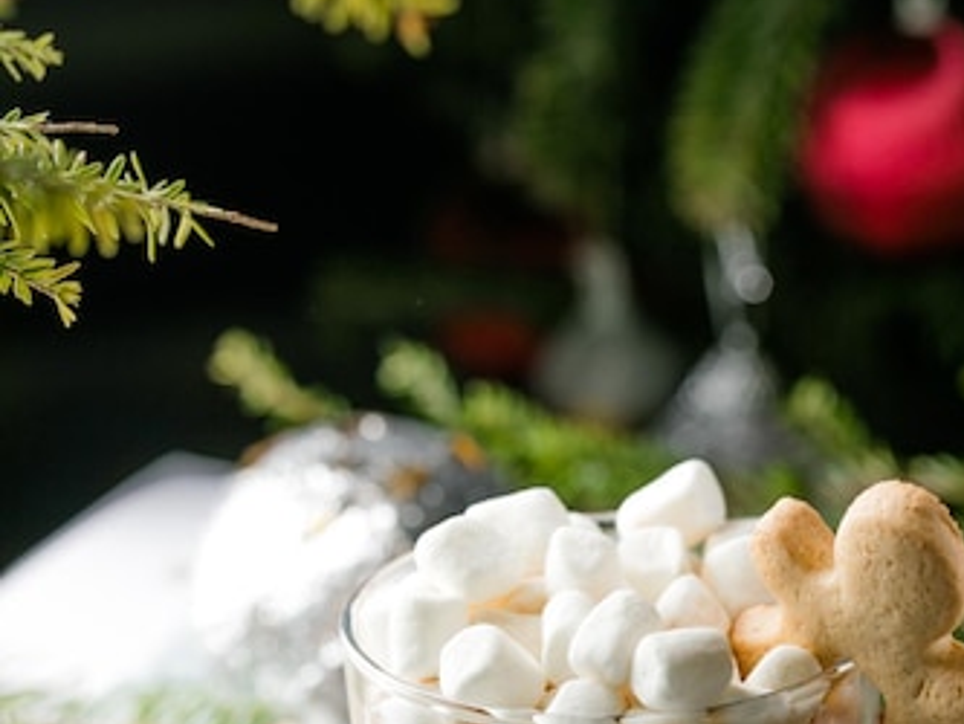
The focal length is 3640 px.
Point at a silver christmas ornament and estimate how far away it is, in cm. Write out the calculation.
Position in the image: (316, 551)
Opposite edges: (230, 682), (403, 418)
Size in pixels = √((403 - 230)² + (682 - 418)²) = 316 px
Physical size ≈ 6.3 cm
Distance = focal length · physical size / size in pixels = 3640 · 6.3 / 316 = 72.6 cm
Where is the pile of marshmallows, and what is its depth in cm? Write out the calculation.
Position in the image: (586, 644)
Opposite edges: (366, 632), (817, 661)
Size in pixels = √((817 - 366)² + (661 - 632)²) = 452 px
Physical size ≈ 7.0 cm
Distance = focal length · physical size / size in pixels = 3640 · 7.0 / 452 = 56.4 cm
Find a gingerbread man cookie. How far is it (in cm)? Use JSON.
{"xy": [893, 641], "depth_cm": 55.4}
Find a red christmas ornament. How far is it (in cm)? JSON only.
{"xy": [922, 140], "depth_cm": 95.9}
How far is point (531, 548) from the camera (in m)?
0.58
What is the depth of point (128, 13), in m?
1.23
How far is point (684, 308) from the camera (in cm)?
118.0
